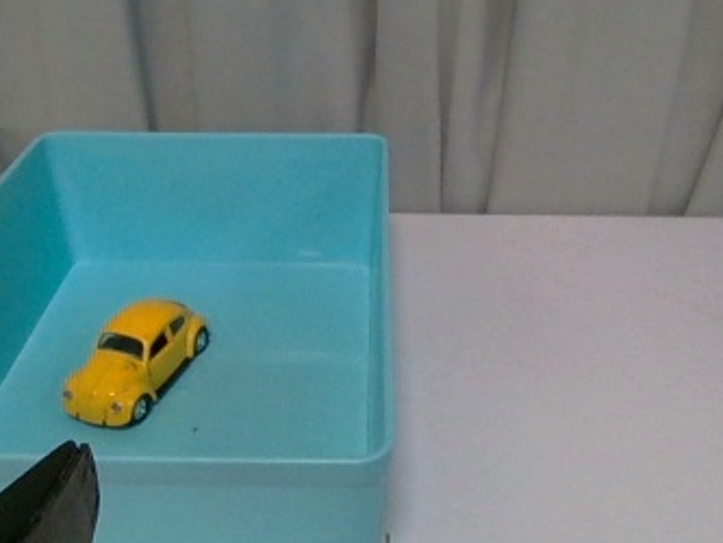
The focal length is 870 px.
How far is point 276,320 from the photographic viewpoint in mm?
567

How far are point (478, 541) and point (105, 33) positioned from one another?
414 millimetres

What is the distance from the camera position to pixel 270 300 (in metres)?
0.59

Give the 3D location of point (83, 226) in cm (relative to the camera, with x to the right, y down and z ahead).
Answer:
(-19.6, -3.1, 60.8)

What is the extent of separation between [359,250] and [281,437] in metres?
0.19

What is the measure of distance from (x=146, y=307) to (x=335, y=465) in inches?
8.38

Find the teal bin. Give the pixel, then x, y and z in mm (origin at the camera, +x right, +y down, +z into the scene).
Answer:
[305,531], at (-22, 100, 335)

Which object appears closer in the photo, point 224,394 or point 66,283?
point 224,394

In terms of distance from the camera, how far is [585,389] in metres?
0.52

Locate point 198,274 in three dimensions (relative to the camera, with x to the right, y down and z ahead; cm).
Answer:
(-11.6, 0.2, 61.7)

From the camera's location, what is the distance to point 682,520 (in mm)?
433

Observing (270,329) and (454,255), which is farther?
(454,255)

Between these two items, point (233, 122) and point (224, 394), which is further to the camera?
point (233, 122)

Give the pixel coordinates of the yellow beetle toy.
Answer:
(133,359)

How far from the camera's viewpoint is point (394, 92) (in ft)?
2.04

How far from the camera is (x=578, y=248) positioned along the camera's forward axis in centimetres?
67.5

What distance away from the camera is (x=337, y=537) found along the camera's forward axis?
0.34 meters

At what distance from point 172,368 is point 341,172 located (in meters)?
0.18

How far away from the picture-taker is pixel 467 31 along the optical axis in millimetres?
600
